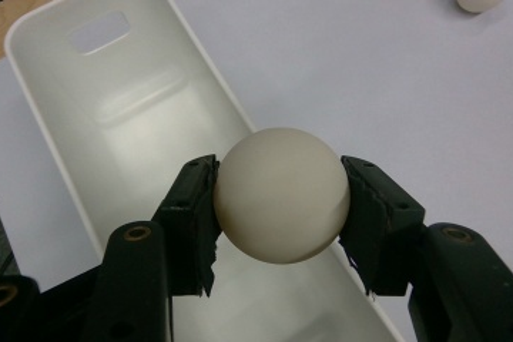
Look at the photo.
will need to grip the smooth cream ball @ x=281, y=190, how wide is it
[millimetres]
About 38 mm, judging by the image.

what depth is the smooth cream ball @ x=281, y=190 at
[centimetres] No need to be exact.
Depth: 8 cm.

